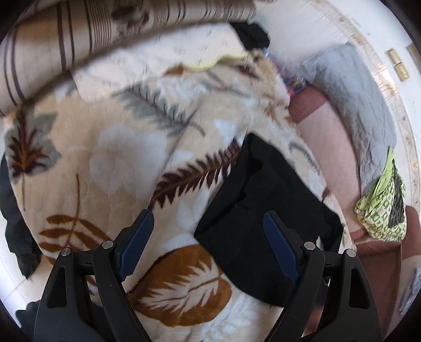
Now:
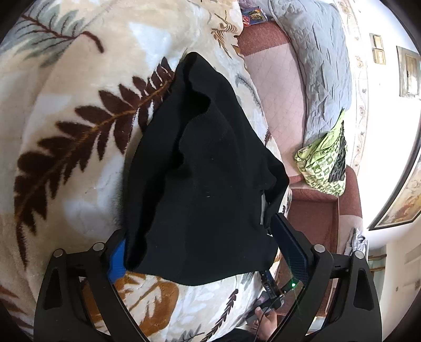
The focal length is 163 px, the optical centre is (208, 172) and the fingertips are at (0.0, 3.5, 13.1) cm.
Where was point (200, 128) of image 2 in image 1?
[259, 179]
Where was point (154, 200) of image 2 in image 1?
[220, 217]
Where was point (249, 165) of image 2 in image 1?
[302, 212]
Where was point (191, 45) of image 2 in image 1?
[249, 127]
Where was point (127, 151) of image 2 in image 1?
[214, 189]
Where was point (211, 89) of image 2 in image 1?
[265, 156]
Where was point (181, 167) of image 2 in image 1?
[243, 201]
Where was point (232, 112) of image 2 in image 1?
[282, 171]
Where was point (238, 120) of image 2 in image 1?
[289, 177]
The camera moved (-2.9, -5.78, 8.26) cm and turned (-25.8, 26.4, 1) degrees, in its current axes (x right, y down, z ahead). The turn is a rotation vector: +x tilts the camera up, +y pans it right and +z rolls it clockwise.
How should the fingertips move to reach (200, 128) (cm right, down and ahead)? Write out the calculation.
Same point in image 1: (259, 179)
Lens distortion: too large to triangulate
Depth by eye ≈ 15.3 cm
Right of the camera ≈ -0.8 cm
Down from the camera ≈ -4.3 cm
From the fingertips = (right, down, depth) - fingertips = (-0.8, -4.3, 15.3) - (0.0, 3.5, 13.1) = (-0.8, -7.8, 2.2) cm
Between the fingers? no
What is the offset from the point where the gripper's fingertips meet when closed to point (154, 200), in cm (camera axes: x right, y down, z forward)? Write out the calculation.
Same point in image 1: (220, 217)
Lens distortion: small
Corrected for the turn = (220, 217) rotated by (25.8, -26.4, -1) degrees = (141, 142)
Parallax in y = 142 - 200 = -58 px
Pixels from centre = 142 - 172 = -30 px
Depth = (focal length * move down - pixels from centre * move ahead) / parallax = (163 * (-5.78) - (-30) * 8.26) / (-58) = (-942.14 - (-247.8)) / (-58) = -694.34 / (-58) = 12.0 cm
Right of the camera ≈ -4.2 cm
Down from the camera ≈ 2.2 cm
From the fingertips = (right, down, depth) - fingertips = (-4.2, 2.2, 12.0) - (0.0, 3.5, 13.1) = (-4.2, -1.3, -1.1) cm
Between the fingers? maybe
